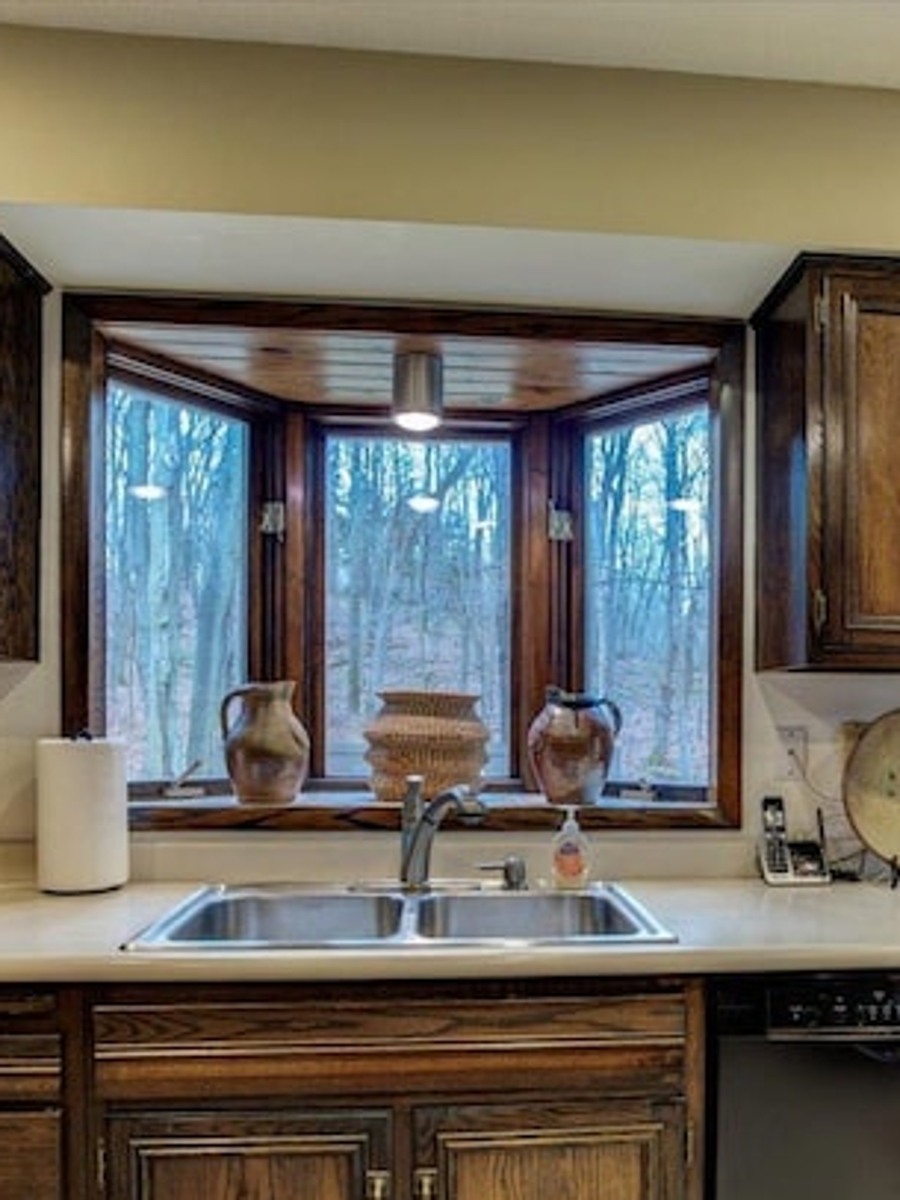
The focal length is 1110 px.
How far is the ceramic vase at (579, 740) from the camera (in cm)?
236.1
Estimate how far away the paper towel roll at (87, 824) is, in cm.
206.2
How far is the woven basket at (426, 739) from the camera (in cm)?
239.5
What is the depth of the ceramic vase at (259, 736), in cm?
232.2
